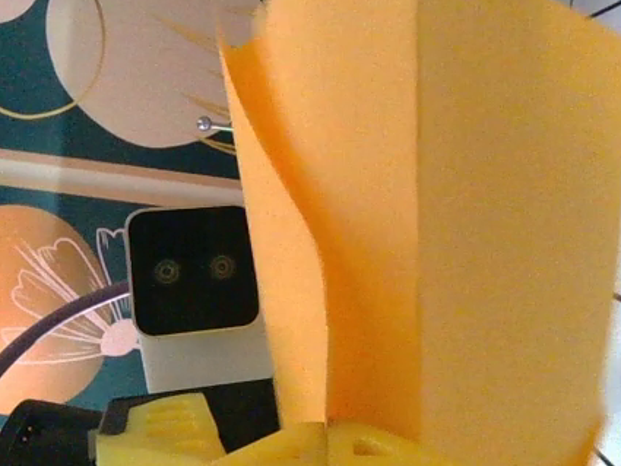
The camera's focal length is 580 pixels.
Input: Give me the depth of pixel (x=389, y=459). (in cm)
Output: 7.5 centimeters
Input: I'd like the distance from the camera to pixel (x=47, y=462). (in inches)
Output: 9.1 inches
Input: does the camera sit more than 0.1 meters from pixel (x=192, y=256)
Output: Yes
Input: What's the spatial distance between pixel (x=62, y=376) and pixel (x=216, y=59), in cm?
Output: 41.8 centimeters
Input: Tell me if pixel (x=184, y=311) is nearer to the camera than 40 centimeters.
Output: Yes
